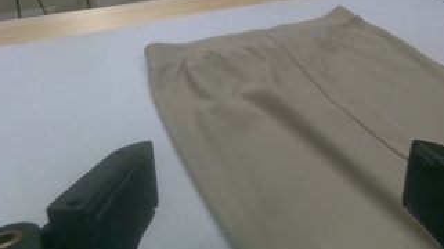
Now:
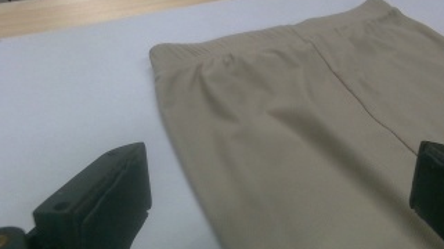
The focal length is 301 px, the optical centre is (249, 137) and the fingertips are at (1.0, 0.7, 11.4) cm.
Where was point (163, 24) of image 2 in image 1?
[157, 29]
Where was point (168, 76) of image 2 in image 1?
[159, 67]
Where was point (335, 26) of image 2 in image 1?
[302, 30]
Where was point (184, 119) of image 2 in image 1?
[171, 99]
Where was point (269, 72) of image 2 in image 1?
[241, 64]
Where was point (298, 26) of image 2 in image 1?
[270, 30]
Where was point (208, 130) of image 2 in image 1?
[192, 108]
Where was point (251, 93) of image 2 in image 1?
[226, 79]
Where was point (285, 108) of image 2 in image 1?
[254, 90]
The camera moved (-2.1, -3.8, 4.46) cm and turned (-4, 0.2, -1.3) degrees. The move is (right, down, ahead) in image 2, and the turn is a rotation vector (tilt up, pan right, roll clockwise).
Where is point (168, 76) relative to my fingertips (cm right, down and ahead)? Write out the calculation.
Same point in image 1: (159, 67)
Lens distortion: small
Without the rotation = (159, 67) rotated by (4, -0.2, 1.3) degrees = (158, 42)
Disparity in y = 42 - 76 = -34 px
Pixels from centre = 42 - 137 = -95 px
Depth = (focal length × move down - pixels from centre × move ahead) / disparity = (301 × (-3.8) - (-95) × 4.46) / (-34) = (-1143.8 - (-423.7)) / (-34) = -720.1 / (-34) = 21.2 cm
Right of the camera = (x - centre x) × depth / focal length = (168 - 249) × 21.2 / 301 = -5.7 cm
Down from the camera = (y - centre y) × depth / focal length = (76 - 137) × 21.2 / 301 = -4.3 cm
Offset = (right, down, depth) - fingertips = (-5.7, -4.3, 21.2) - (1.0, 0.7, 11.4) = (-6.7, -5.0, 9.8) cm
Would the fingertips close on that exact spot? no
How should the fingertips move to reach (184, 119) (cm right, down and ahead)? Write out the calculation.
Same point in image 1: (171, 99)
Lens distortion: small
Without the rotation = (171, 99) rotated by (4, -0.2, 1.3) degrees = (170, 76)
Disparity in y = 76 - 119 = -43 px
Pixels from centre = 76 - 137 = -61 px
Depth = (focal length × move down - pixels from centre × move ahead) / disparity = (301 × (-3.8) - (-61) × 4.46) / (-43) = (-1143.8 - (-272.06)) / (-43) = -871.74 / (-43) = 20.3 cm
Right of the camera = (x - centre x) × depth / focal length = (184 - 249) × 20.3 / 301 = -4.4 cm
Down from the camera = (y - centre y) × depth / focal length = (119 - 137) × 20.3 / 301 = -1.2 cm
Offset = (right, down, depth) - fingertips = (-4.4, -1.2, 20.3) - (1.0, 0.7, 11.4) = (-5.4, -1.9, 8.9) cm
Would the fingertips close on that exact spot? no
